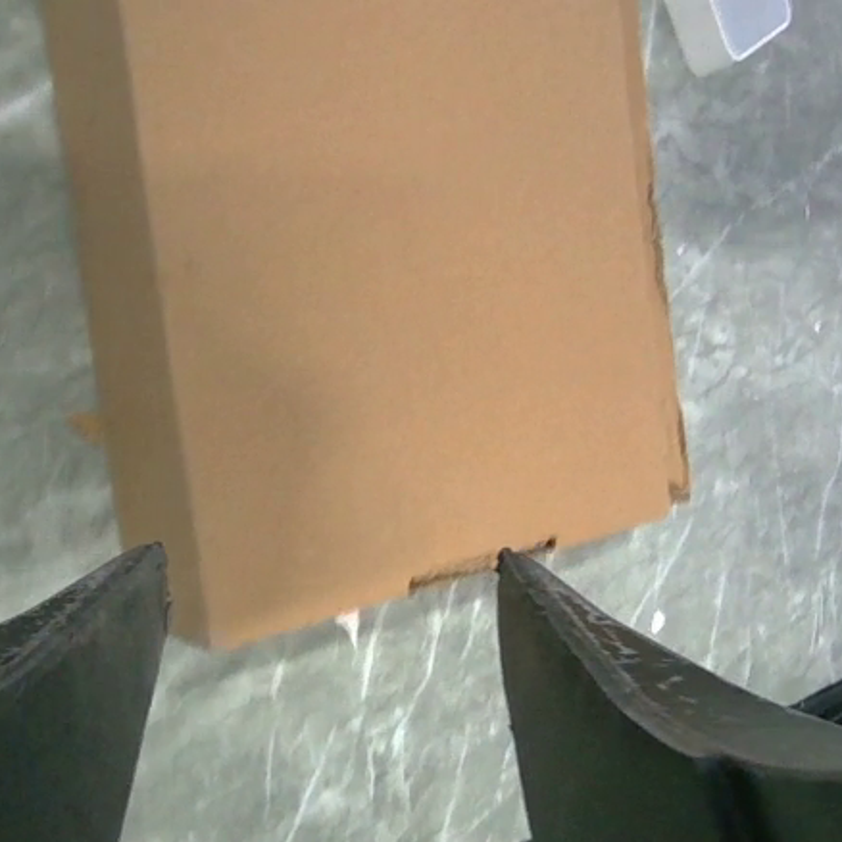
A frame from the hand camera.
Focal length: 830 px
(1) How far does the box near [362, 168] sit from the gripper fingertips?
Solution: Around 12.4 centimeters.
